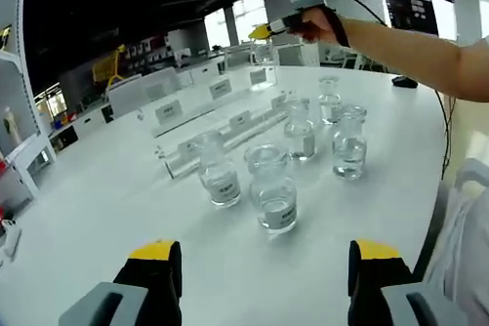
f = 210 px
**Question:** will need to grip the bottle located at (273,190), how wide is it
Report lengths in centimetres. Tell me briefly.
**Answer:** About 4.2 centimeters, judging by the image.

